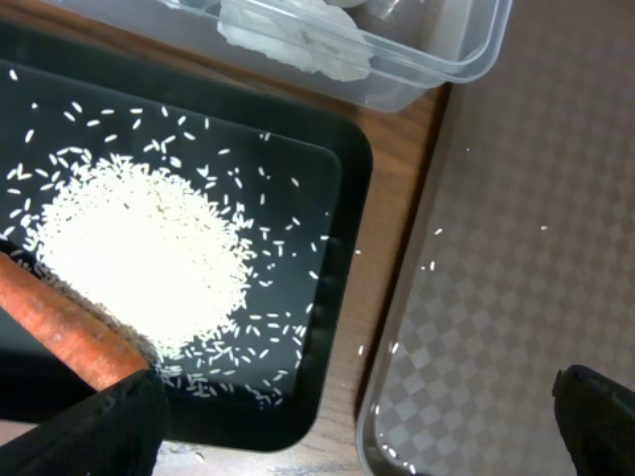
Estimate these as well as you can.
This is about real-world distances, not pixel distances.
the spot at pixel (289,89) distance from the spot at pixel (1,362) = 22.6 centimeters
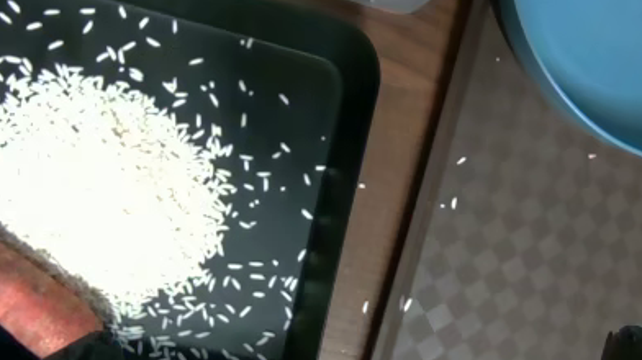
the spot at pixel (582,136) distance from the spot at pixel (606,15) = 7.3 centimeters
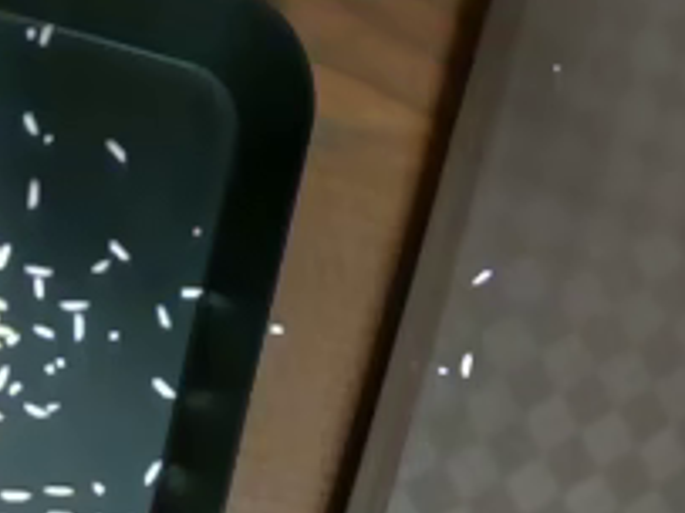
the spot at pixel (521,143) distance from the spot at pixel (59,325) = 13.0 centimeters
